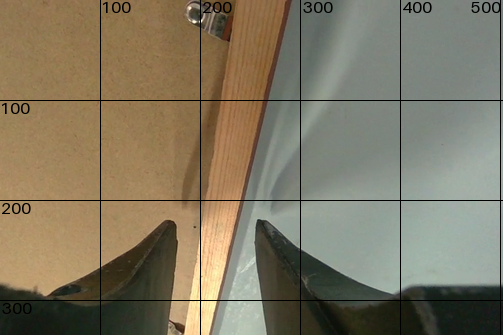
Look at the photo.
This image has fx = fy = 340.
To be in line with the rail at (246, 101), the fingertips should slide 1.0 cm to the right.
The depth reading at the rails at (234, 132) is 11.8 cm.
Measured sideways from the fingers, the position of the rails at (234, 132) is 0.7 cm to the right.
